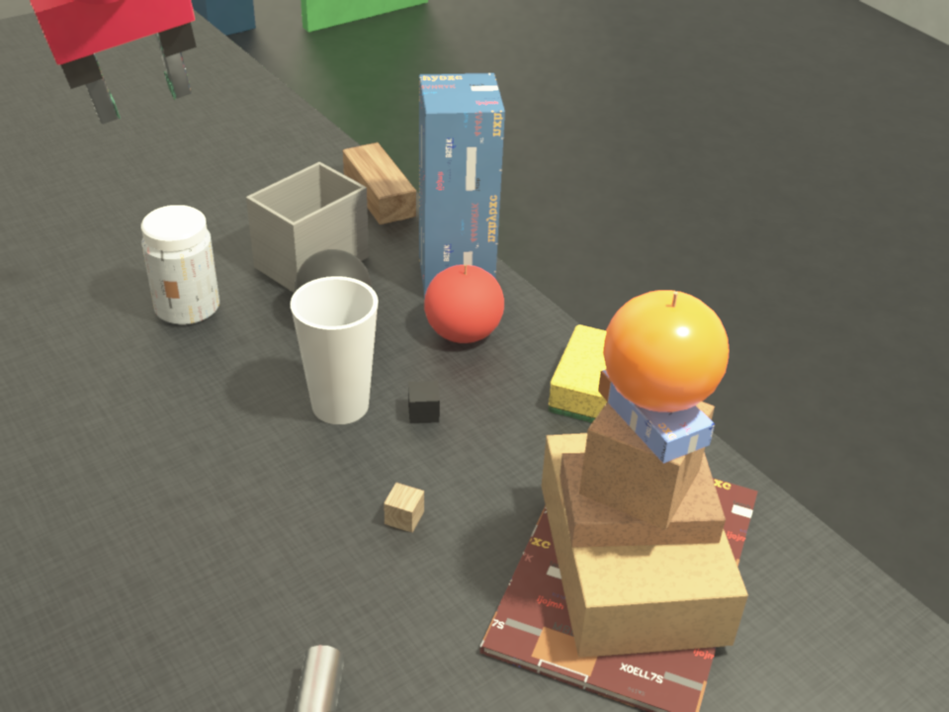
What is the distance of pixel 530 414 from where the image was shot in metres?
0.97

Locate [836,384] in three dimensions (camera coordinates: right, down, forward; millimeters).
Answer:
(780, 61, 2421)

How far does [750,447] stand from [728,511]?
1.43 metres

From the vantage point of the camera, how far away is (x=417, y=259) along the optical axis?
114.2cm

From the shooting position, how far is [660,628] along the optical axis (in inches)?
29.93

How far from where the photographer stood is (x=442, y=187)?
3.322 ft

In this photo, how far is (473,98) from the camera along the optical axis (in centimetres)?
98.6

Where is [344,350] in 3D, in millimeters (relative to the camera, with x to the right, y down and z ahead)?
(-103, -4, 893)

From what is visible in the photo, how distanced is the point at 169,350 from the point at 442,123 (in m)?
0.32

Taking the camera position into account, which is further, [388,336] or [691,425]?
[388,336]

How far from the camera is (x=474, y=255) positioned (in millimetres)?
1065

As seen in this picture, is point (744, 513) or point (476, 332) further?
point (476, 332)

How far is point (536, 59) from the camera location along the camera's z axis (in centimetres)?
358.6

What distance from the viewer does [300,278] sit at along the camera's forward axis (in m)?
1.02

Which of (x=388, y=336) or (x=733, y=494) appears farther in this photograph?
(x=388, y=336)

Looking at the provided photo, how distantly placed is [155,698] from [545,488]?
321 millimetres

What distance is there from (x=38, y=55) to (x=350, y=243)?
2.079 ft
